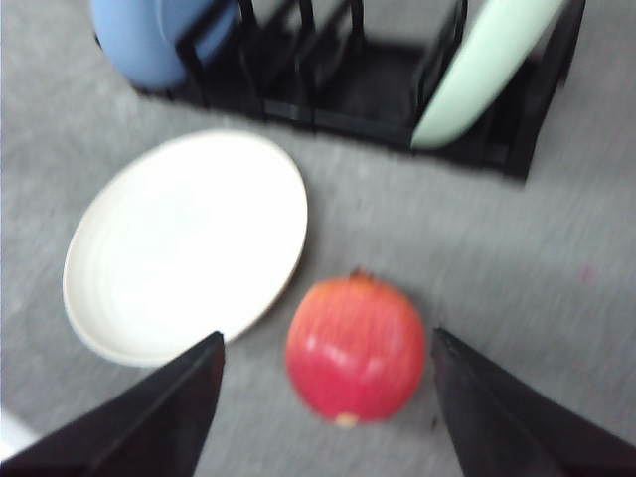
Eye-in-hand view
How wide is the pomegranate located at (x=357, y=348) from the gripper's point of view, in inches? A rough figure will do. 3 inches.
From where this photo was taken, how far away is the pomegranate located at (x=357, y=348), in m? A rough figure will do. 0.22 meters.
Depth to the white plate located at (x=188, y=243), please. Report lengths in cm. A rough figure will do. 37 centimeters.
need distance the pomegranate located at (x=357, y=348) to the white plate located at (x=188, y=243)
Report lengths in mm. 206 millimeters.
